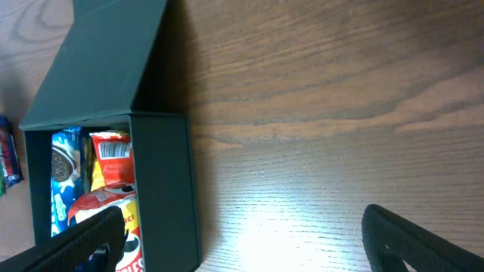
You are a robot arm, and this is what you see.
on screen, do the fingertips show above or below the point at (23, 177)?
below
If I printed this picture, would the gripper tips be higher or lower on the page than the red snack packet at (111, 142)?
lower
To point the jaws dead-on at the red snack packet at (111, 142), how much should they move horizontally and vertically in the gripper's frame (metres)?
left 0.149 m; down 0.054 m
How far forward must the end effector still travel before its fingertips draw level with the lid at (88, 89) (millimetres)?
188 mm
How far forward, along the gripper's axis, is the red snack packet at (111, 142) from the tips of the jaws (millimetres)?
180 mm
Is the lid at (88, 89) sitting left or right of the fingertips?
left
